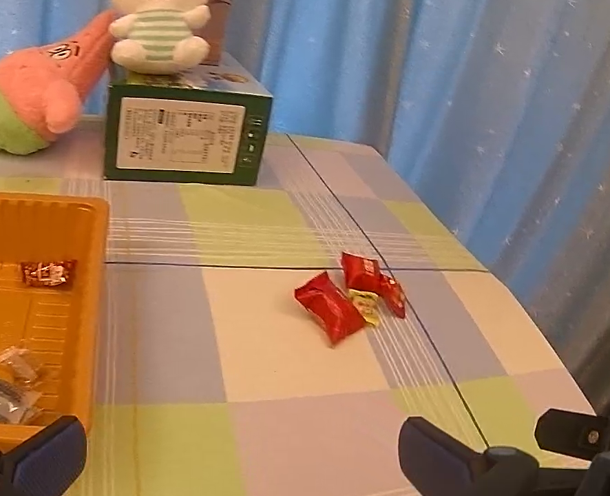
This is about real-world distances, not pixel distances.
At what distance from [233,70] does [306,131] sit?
0.335 meters

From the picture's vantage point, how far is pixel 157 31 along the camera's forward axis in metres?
0.573

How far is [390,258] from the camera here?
2.069 feet

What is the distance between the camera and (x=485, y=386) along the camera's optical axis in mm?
477

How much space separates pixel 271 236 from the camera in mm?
603

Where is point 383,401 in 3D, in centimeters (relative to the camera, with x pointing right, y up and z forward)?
(7.0, -13.0, 42.7)

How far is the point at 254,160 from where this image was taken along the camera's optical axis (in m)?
0.676

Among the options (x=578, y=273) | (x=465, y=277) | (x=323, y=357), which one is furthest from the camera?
(x=578, y=273)

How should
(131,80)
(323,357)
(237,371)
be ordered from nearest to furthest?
1. (237,371)
2. (323,357)
3. (131,80)

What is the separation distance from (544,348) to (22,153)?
715 mm

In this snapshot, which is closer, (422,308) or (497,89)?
(422,308)

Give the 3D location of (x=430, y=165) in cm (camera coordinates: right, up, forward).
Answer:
(27.5, 18.1, 109.0)

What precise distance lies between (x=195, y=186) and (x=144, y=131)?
9.9cm

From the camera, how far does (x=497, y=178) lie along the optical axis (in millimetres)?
1030

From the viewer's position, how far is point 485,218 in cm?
112.6

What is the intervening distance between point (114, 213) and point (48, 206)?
0.410ft

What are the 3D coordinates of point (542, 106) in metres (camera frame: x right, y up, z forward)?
(0.503, 0.303, 0.974)

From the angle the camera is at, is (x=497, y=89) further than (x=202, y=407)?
Yes

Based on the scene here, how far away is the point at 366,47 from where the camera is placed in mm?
916

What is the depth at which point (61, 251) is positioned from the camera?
0.450m

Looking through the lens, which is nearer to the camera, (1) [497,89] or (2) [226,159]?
(2) [226,159]

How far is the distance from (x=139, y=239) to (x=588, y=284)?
1124 millimetres

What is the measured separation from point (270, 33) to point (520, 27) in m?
0.483
